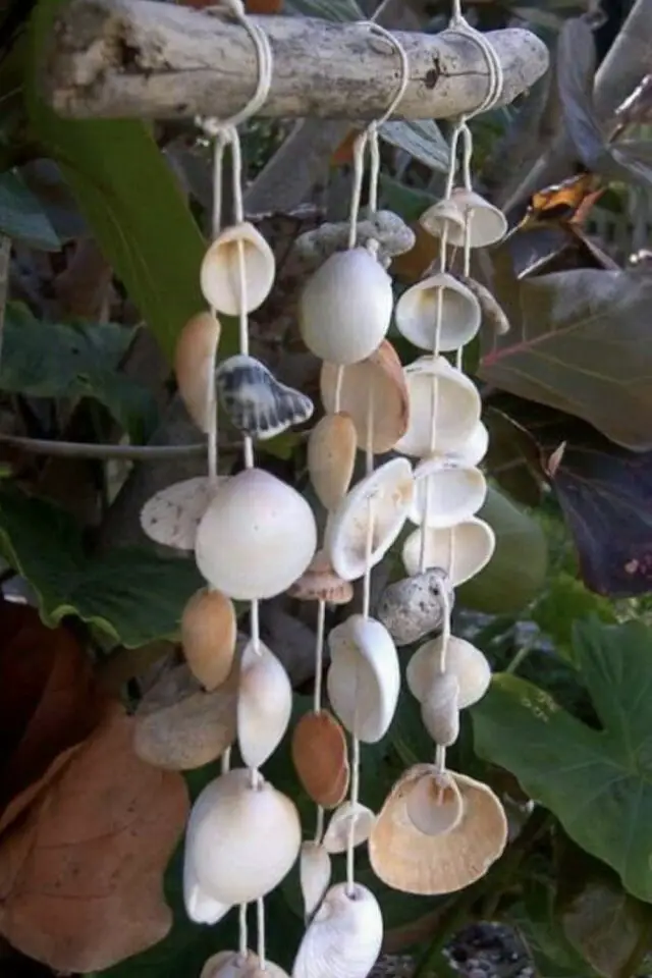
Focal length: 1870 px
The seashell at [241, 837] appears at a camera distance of 22.6 inches.
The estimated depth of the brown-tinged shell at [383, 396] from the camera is 23.8 inches.
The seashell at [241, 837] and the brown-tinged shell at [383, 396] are 5.8 inches apart.
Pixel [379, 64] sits 21.7 inches from the camera.
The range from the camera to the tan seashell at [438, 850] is 25.3 inches.
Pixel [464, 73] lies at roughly 23.0 inches from the camera.
